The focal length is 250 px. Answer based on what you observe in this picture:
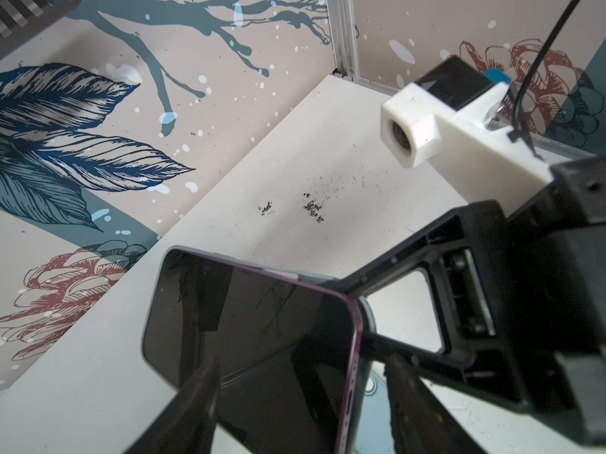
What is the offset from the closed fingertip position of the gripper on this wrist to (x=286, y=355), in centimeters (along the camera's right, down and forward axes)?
(-0.6, 0.3, 1.4)

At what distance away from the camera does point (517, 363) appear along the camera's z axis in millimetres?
79

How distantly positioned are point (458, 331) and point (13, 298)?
0.614 m

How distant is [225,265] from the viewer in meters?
0.135

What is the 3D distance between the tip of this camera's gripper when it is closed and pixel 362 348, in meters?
0.026

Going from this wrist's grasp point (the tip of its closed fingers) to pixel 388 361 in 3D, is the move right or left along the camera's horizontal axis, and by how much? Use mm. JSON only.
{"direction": "right", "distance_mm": 31}

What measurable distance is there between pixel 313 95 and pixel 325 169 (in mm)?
211

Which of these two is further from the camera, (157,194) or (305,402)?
(157,194)

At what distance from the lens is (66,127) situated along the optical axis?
1.164 feet

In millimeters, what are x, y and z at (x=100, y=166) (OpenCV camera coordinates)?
(-325, -91, 404)

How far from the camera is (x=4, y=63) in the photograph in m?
0.291

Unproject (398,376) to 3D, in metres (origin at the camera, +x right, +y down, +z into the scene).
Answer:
(0.031, 0.045, 0.084)

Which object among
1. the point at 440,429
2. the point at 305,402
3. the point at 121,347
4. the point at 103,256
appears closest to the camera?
the point at 440,429

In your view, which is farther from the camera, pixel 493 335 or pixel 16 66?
pixel 16 66

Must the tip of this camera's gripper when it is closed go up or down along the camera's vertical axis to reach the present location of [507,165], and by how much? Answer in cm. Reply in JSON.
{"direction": "up", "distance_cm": 7.3}

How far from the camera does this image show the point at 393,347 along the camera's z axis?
0.099 meters

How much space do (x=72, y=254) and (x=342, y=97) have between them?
0.589 meters

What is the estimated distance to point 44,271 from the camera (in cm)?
42.1

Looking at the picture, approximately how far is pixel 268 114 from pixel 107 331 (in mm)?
503

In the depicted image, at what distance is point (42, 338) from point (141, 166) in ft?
1.145

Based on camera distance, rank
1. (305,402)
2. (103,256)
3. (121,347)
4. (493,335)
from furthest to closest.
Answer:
(103,256), (121,347), (305,402), (493,335)

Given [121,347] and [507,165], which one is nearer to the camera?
[507,165]

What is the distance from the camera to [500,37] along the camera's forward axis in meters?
0.379

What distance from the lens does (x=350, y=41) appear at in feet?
1.888

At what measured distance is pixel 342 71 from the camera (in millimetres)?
636

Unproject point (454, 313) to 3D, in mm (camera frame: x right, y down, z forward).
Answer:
(57, 30, 96)

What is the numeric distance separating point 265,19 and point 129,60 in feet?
0.805
